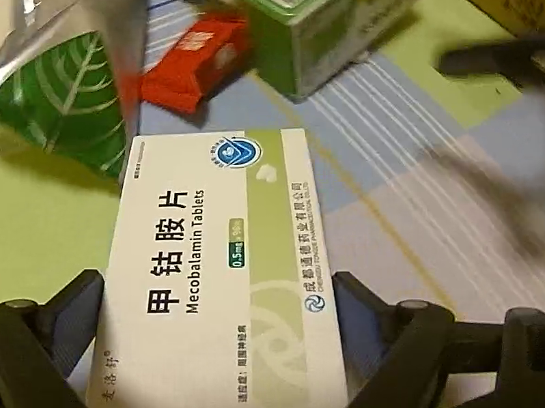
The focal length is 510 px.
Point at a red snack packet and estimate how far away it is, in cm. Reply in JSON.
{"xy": [210, 53], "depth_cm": 23.8}
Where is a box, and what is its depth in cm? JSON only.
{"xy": [320, 10], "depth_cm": 21.4}
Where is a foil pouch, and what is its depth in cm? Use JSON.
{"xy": [62, 80], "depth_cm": 21.0}
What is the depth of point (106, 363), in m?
0.123
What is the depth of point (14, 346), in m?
0.081
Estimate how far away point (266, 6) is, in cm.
21.4
